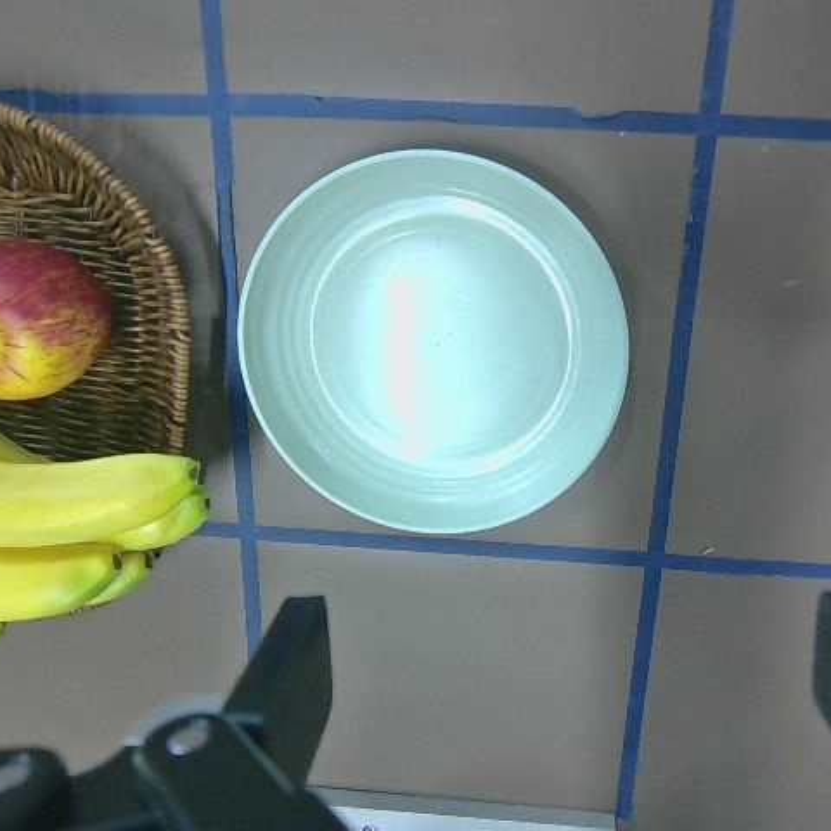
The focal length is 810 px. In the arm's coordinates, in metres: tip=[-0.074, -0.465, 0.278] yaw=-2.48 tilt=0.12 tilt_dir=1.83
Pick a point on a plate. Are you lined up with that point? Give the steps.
Plate: pixel (435, 338)
Spot straight below the gripper: (570, 325)
Error right in the image ~ -0.070 m
Error up in the image ~ -0.007 m
Image right, in the arm's axes = (cos(yaw), sin(yaw)) = (cos(-2.48), sin(-2.48)) = (-0.789, -0.614)
Image up, in the arm's axes = (-sin(yaw), cos(yaw)) = (0.614, -0.789)
Move = error right * image right + error up * image up = -0.070 * (-0.789, -0.614) + (-0.007) * (0.614, -0.789) = (0.051, 0.049) m
Goal = tip + move = (-0.074, -0.465) + (0.051, 0.049) = (-0.023, -0.416) m
Distance to move = sqrt(0.051**2 + 0.049**2) = 0.071 m
Lined up (within 0.02 m)? 0.071 >= 0.02, so no
